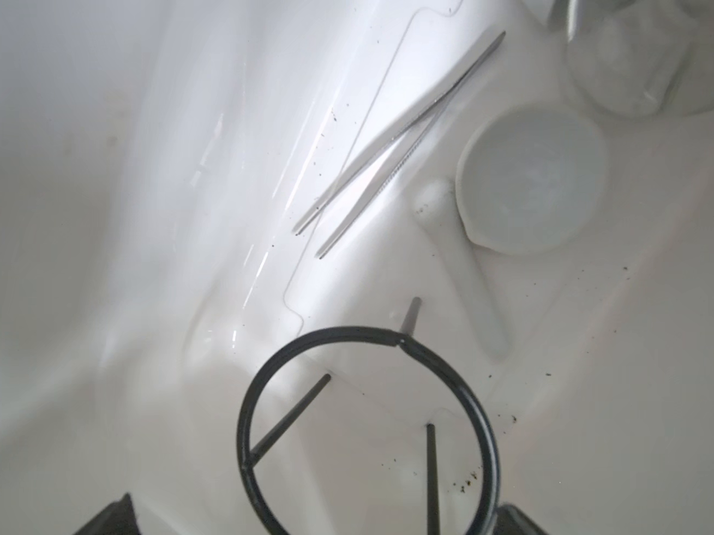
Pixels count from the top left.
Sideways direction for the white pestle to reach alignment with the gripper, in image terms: left.
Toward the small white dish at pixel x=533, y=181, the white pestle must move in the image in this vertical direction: up.
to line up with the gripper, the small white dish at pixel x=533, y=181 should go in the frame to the left.
